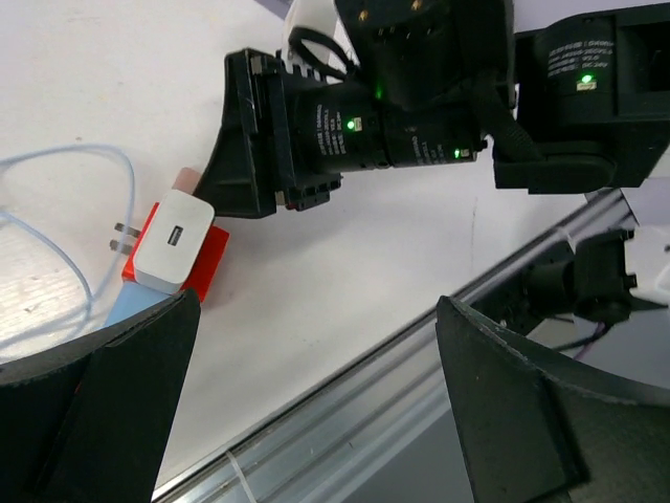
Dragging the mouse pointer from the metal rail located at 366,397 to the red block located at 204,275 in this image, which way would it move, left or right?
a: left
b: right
a: left
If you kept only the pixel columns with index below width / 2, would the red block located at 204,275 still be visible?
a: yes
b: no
a: yes
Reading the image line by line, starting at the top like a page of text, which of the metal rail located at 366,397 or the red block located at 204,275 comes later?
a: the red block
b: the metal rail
b: the metal rail
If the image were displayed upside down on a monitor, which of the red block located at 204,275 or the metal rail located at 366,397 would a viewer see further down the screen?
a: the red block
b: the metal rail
a: the red block
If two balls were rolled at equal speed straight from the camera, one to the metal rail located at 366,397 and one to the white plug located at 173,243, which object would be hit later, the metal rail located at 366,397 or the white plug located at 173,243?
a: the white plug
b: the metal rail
b: the metal rail
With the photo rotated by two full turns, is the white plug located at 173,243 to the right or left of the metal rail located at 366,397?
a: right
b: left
b: left
